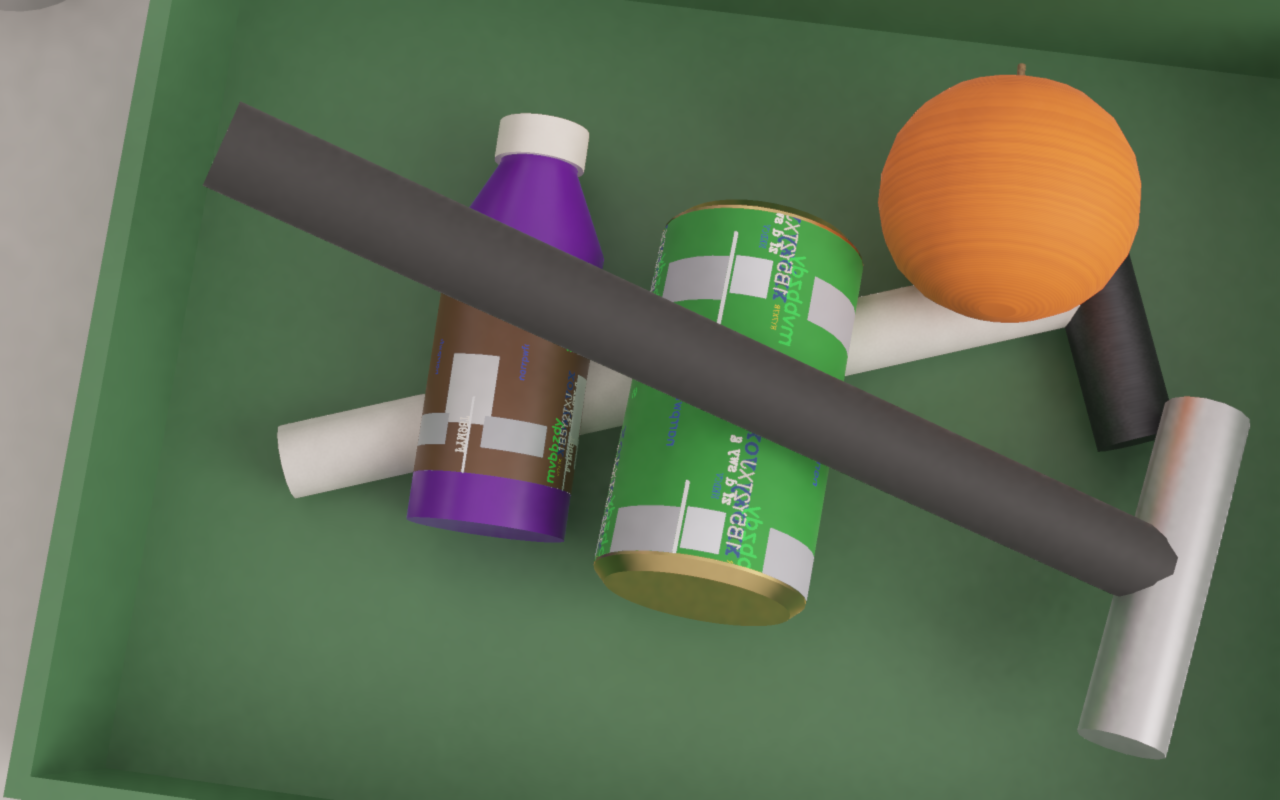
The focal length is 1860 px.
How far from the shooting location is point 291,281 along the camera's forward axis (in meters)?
0.64

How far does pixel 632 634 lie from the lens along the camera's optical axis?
619 mm

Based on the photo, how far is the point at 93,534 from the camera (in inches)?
22.58

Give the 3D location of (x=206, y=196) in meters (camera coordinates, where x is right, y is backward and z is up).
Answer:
(-0.151, -0.647, 0.071)

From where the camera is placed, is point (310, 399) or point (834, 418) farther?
point (310, 399)

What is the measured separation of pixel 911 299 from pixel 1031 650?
0.12 m

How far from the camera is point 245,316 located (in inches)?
25.18

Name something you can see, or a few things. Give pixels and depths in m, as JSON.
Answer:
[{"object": "bottle", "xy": [505, 372], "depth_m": 0.582}, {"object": "hammer", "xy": [799, 408], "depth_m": 0.531}]

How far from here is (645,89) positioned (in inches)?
25.57

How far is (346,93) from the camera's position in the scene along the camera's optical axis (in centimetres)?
65.2

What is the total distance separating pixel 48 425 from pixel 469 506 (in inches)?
6.51

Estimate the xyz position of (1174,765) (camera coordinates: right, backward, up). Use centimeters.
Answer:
(17.5, -60.9, -12.0)

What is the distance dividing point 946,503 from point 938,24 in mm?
184

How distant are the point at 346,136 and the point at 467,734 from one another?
0.21 m

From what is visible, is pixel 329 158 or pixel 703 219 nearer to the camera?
pixel 329 158

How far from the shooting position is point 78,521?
558mm

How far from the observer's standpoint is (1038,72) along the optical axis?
0.65 meters

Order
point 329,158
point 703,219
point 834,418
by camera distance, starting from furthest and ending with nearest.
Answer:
point 703,219 → point 834,418 → point 329,158
